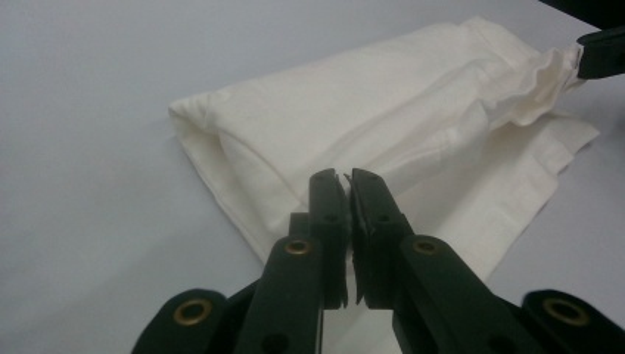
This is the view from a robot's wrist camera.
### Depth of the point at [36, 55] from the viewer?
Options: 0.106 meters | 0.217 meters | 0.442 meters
0.217 meters

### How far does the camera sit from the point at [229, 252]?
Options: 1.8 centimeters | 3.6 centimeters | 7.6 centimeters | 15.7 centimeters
15.7 centimeters

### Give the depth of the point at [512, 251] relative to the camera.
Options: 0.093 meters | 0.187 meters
0.187 meters

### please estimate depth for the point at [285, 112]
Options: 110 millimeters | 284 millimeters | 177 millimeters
177 millimeters

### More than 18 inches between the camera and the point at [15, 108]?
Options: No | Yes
No

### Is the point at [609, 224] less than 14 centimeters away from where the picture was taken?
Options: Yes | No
No

